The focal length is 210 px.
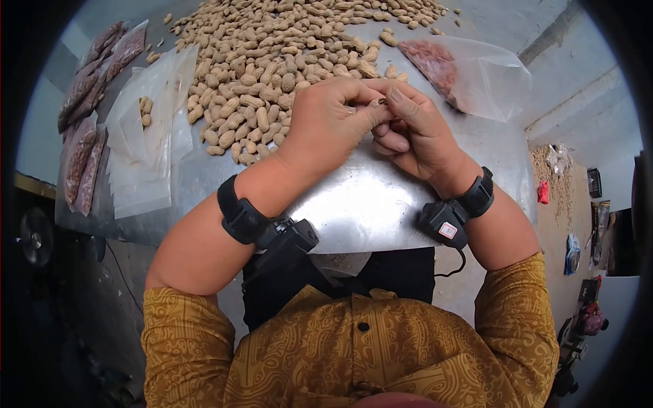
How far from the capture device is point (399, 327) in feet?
0.634

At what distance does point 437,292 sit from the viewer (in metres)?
1.027

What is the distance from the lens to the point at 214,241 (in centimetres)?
16.5

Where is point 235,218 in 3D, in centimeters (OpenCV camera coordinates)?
(-8.3, 1.3, 16.7)

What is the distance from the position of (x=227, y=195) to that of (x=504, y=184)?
398 millimetres

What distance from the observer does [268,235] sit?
19.5 cm

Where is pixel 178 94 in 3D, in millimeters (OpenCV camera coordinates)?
(-240, -173, 229)

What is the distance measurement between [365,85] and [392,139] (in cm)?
6.1

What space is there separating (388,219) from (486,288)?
18.3 cm

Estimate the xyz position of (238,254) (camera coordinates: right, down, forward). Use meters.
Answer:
(-0.091, 0.050, 0.187)

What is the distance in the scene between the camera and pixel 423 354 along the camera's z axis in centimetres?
14.7

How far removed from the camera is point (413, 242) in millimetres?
248

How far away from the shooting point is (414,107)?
15.7 cm

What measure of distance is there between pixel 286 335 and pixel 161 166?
0.280 metres

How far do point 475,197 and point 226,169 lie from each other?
30.1 cm

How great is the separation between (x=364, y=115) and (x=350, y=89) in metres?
0.026

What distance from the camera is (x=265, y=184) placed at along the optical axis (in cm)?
17.1

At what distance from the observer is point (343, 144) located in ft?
0.550
